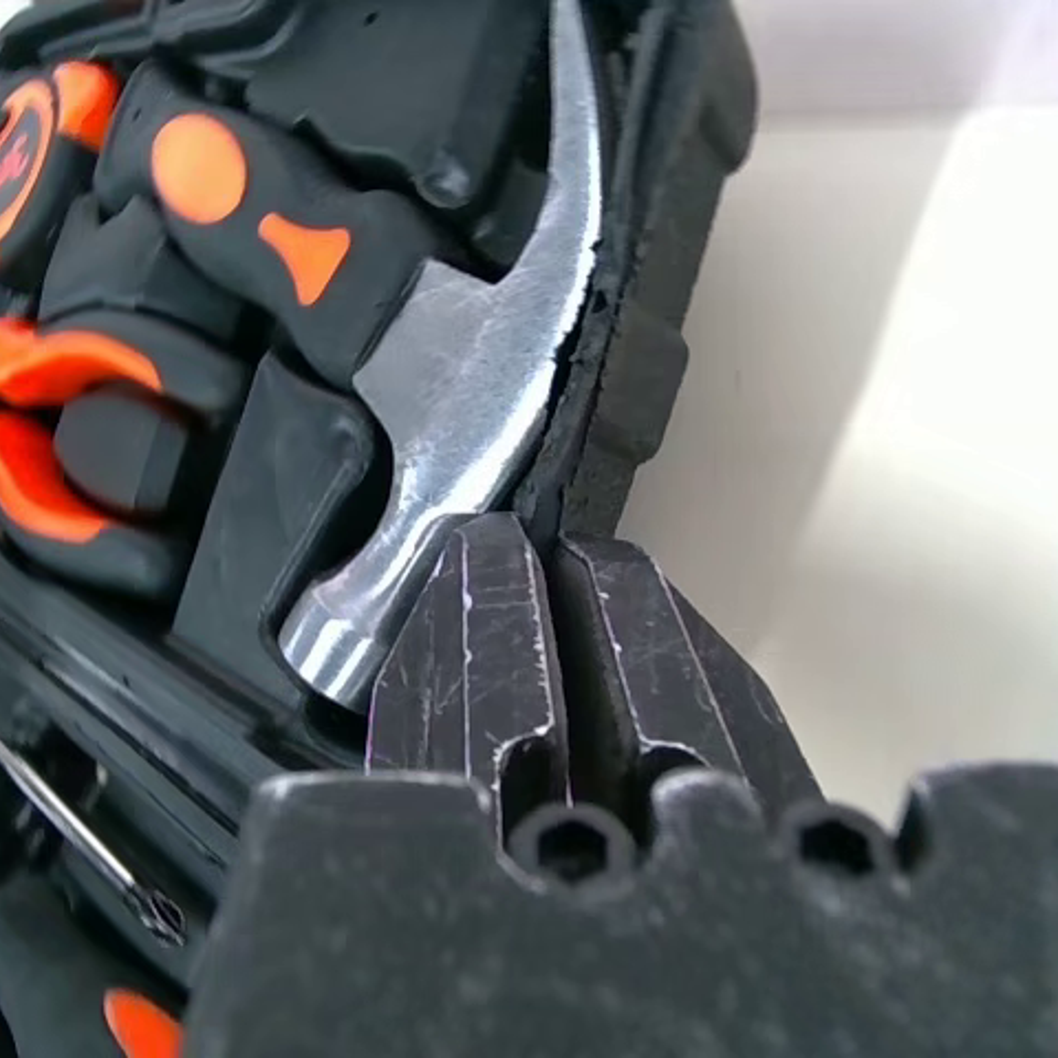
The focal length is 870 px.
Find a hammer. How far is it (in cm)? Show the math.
Location: (444, 419)
Opposite edges: (302, 676), (598, 117)
Span in the image = sqrt((598 - 302)**2 + (676 - 117)**2) = 633 px
True span ~ 8.2 cm
Distance from the camera = focal length * true span / span in the image = 870 * 8.2 / 633 = 11.3 cm
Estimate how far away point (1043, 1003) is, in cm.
4.0
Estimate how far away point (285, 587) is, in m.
0.140
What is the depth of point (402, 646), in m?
0.076
